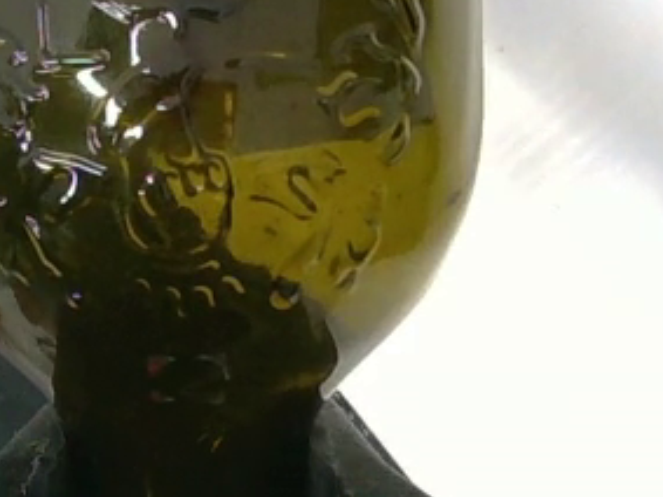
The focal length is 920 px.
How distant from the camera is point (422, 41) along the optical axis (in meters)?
0.097

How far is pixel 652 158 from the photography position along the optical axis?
23.7 centimetres

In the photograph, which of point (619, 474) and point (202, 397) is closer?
point (202, 397)

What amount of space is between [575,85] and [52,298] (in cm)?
17.8

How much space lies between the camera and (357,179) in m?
0.094

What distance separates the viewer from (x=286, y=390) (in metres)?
0.102

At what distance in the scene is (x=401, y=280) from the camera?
101mm

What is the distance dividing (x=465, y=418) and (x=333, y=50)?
202 mm

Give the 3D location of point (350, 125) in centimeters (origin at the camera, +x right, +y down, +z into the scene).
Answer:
(0.2, -1.2, 9.2)

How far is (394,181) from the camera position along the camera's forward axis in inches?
3.79

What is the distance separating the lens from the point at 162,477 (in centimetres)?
9.9

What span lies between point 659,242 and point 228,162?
18.0 cm

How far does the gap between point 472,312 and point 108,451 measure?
0.178 m

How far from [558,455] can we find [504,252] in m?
0.062

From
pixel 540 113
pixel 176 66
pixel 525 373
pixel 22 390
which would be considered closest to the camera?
pixel 176 66

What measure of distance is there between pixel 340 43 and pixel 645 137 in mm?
165

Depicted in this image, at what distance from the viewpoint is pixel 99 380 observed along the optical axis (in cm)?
9.6

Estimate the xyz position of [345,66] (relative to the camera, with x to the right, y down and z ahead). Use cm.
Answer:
(0.1, -1.8, 9.1)

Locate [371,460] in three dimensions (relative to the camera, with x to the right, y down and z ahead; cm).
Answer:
(0.5, 2.5, 11.1)

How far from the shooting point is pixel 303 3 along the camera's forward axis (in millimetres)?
88

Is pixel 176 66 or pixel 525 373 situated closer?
pixel 176 66

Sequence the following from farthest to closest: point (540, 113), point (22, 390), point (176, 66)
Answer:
point (22, 390)
point (540, 113)
point (176, 66)

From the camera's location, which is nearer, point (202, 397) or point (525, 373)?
point (202, 397)
